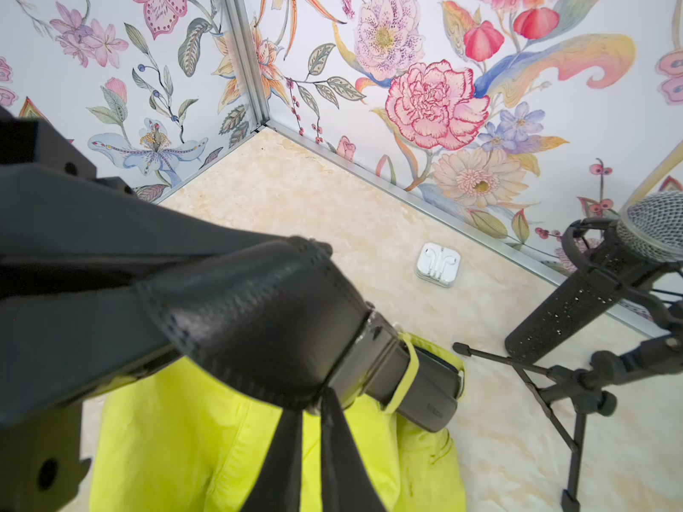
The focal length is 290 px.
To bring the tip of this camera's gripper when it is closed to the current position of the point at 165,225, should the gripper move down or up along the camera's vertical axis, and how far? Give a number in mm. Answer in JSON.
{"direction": "up", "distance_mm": 54}

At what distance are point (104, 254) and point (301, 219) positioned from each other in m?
0.48

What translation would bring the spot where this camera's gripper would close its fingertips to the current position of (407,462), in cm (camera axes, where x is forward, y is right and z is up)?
(20.7, 7.3, -14.6)

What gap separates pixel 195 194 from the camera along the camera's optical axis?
575 mm

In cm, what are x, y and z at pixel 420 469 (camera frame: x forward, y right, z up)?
(30.1, 7.5, -19.7)

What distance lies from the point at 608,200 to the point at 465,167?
17.0 cm

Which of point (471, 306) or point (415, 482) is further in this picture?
point (471, 306)

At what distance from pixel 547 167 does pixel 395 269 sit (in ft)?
0.77

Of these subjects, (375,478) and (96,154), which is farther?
(96,154)

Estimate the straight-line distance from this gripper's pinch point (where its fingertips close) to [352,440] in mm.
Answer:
27

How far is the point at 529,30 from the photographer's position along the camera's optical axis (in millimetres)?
321

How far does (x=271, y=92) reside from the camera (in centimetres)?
66.6

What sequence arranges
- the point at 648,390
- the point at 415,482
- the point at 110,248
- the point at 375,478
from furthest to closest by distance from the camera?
the point at 648,390 → the point at 415,482 → the point at 375,478 → the point at 110,248

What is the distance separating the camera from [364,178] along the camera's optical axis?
58.6 centimetres

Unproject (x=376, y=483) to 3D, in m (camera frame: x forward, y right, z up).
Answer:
(0.250, 0.027, -0.176)

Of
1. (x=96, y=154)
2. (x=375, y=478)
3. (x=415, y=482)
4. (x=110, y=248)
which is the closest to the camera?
(x=110, y=248)

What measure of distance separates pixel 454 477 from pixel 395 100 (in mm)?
473

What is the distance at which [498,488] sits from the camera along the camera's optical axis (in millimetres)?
336

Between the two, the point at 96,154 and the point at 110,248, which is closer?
the point at 110,248

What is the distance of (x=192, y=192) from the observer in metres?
0.58

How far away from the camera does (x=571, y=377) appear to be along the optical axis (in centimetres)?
31.1

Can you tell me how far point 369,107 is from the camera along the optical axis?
511mm

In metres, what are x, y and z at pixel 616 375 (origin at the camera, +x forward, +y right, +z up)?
(0.247, 0.207, -0.085)

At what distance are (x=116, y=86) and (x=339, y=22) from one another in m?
0.41

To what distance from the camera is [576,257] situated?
0.27m

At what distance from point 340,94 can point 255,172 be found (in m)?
0.23

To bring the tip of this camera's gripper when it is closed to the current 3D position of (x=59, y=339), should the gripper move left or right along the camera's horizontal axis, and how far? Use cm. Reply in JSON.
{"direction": "left", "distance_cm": 4.3}
